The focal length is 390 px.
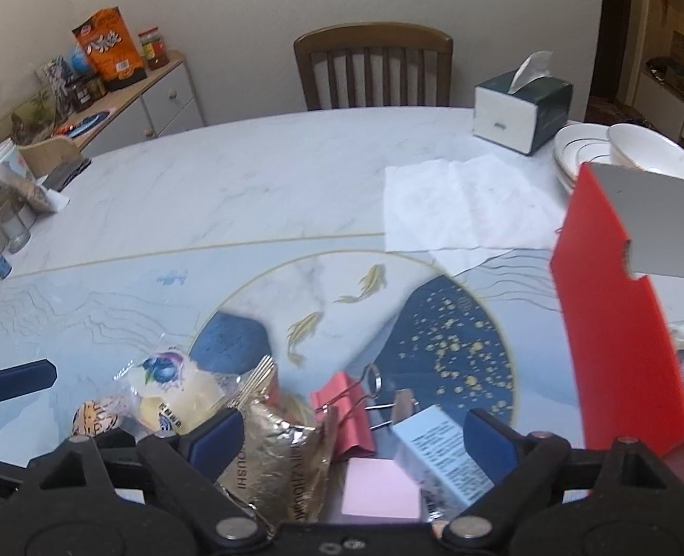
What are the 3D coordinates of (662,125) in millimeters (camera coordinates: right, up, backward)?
(2111, 1109, -1863)

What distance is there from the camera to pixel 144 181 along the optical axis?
0.521 m

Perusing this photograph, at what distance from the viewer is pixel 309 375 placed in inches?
10.78

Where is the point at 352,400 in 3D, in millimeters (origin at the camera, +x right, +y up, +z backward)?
(6, -74, -232)

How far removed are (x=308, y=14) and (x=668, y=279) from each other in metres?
1.101

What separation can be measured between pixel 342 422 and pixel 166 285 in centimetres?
23.4

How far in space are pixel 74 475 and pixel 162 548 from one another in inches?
1.68

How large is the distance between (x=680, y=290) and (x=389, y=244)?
0.958 ft

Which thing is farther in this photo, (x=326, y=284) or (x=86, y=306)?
(x=86, y=306)

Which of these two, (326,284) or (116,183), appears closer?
(326,284)

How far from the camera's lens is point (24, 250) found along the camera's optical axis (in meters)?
0.471

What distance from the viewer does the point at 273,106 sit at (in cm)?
119.9

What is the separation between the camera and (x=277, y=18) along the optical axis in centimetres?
97.7

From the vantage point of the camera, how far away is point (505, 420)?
23.2 cm

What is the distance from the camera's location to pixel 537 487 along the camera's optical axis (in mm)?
63

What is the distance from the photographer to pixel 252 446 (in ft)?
0.648

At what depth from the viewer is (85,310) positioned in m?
0.354

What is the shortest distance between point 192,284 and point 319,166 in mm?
211

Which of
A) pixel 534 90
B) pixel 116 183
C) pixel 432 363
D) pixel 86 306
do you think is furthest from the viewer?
pixel 116 183

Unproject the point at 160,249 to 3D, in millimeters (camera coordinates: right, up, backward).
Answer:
(-196, 35, -400)

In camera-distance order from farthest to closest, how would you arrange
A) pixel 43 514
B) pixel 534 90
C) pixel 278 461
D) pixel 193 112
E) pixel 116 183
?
pixel 193 112 → pixel 116 183 → pixel 534 90 → pixel 278 461 → pixel 43 514

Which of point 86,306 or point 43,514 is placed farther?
point 86,306

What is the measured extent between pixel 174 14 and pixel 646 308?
1326 mm
